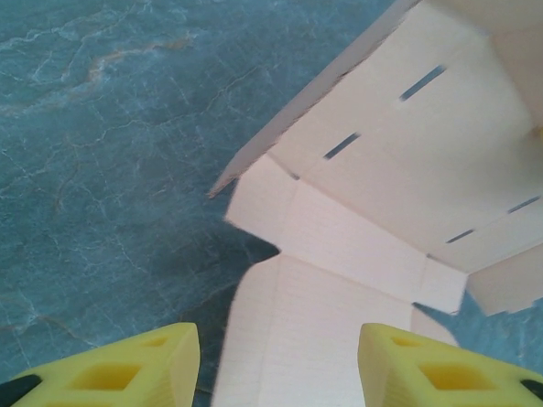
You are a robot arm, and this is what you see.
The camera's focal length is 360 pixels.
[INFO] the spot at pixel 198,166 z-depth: 229 mm
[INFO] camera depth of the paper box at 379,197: 216 mm
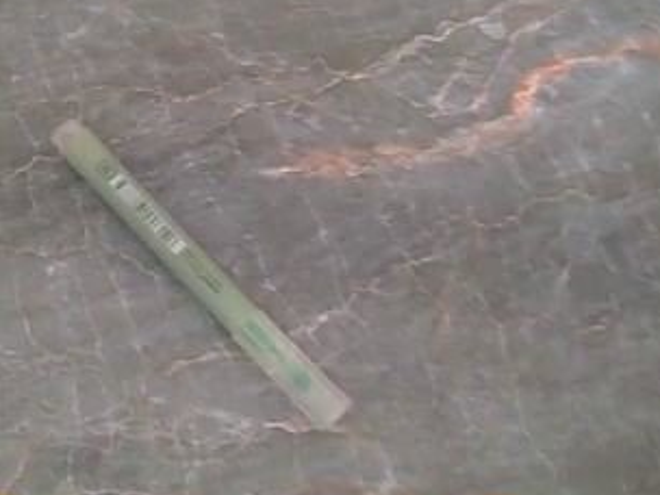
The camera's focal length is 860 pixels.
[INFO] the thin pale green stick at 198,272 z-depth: 256 mm
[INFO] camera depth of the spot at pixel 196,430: 247 mm
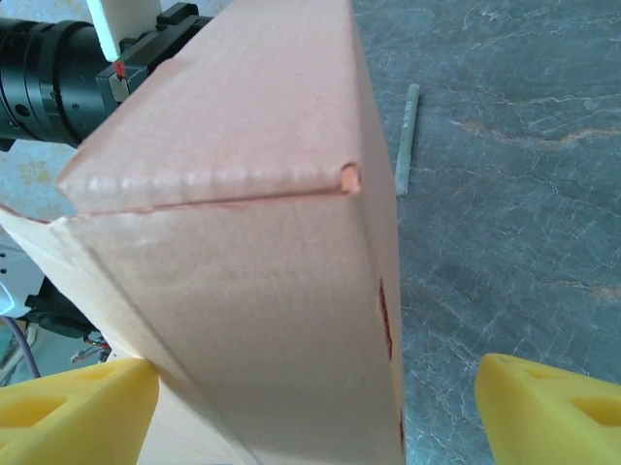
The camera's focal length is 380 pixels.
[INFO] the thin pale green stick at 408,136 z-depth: 352 mm
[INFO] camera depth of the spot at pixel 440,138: 338 mm
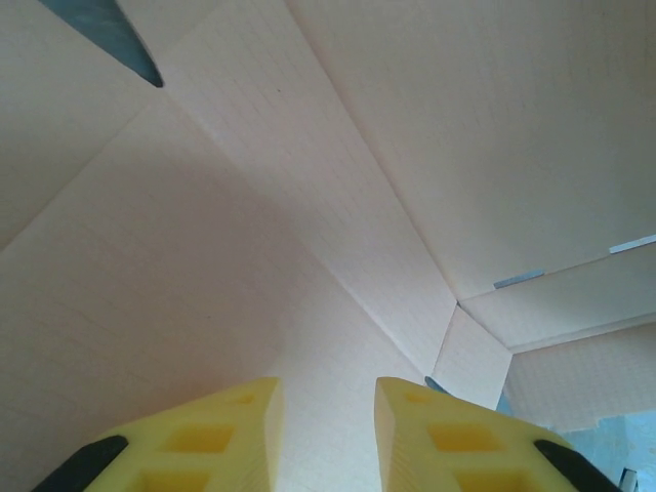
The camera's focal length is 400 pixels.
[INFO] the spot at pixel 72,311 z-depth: 74 mm
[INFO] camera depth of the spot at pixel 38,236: 71 mm
